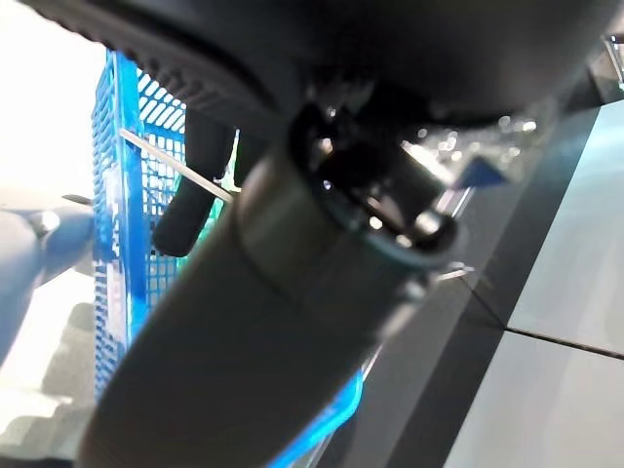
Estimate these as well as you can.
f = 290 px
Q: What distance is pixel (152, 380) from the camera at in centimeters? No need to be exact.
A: 5
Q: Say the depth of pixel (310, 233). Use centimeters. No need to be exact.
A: 5
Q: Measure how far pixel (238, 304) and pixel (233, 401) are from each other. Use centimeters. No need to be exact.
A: 2
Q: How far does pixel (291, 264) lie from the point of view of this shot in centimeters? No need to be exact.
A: 5
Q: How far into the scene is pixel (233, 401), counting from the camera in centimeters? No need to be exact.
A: 5
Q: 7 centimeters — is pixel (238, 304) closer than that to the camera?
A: Yep
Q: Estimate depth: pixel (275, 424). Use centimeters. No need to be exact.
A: 5
